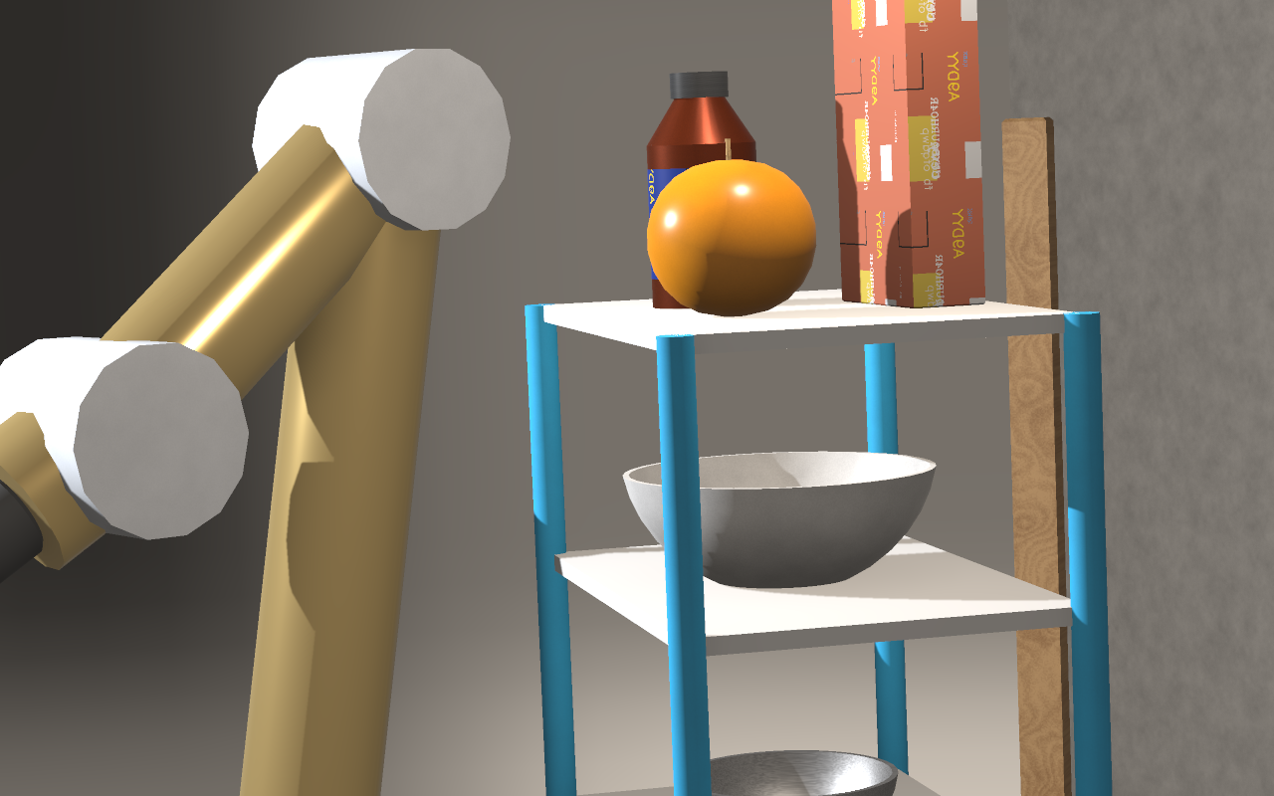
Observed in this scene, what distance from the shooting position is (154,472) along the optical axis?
1.575 meters

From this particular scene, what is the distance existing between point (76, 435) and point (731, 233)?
40.3 centimetres

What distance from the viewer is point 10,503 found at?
61.59 inches

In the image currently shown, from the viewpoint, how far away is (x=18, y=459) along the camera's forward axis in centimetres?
156.2

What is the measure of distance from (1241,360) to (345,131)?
178.36 inches

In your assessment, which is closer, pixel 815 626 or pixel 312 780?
pixel 815 626

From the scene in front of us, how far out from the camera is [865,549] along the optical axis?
4.621 ft

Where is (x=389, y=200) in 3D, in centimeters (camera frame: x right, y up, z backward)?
(-14.4, 11.5, -168.3)

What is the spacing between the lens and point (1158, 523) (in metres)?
6.281

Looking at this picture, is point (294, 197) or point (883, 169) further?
point (294, 197)

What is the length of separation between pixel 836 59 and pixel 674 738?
38.2 centimetres

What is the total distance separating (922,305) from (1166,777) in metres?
5.101

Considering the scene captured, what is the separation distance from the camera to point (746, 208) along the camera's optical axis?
1.360 meters

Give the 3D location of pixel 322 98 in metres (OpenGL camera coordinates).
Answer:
(-0.185, 0.177, -1.707)

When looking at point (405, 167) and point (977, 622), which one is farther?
point (405, 167)

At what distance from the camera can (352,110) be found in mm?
1677

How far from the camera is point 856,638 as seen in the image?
1.310m

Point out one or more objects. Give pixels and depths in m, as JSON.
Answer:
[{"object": "bowl", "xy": [794, 517], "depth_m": 1.380}]
